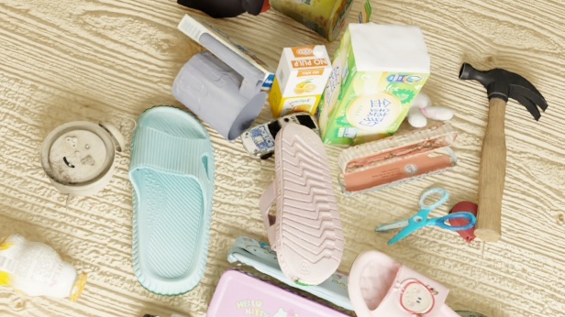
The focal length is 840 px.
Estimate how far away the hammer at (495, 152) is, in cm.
121.0
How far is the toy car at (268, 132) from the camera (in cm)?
116.0
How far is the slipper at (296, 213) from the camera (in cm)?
107.4
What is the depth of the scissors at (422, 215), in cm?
112.0
